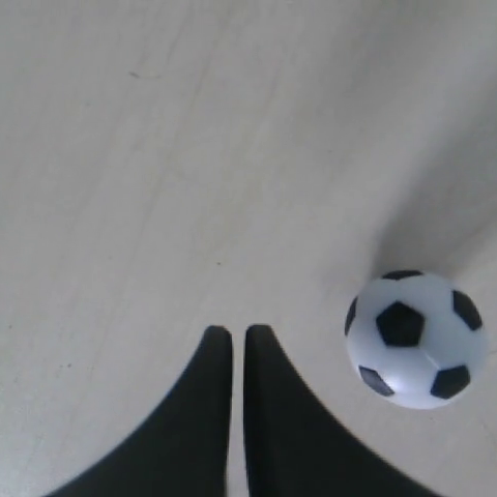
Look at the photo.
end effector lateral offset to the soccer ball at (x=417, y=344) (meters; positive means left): -0.041
